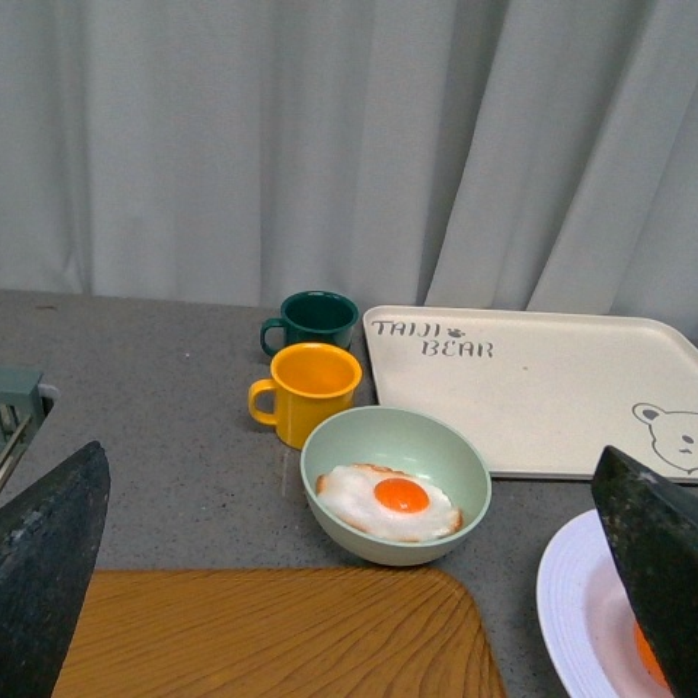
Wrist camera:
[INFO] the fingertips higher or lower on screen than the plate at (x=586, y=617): higher
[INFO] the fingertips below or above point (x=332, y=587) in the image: above
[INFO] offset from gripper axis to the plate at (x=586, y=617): 17 centimetres to the right; 25 centimetres down
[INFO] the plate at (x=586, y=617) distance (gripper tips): 34 centimetres
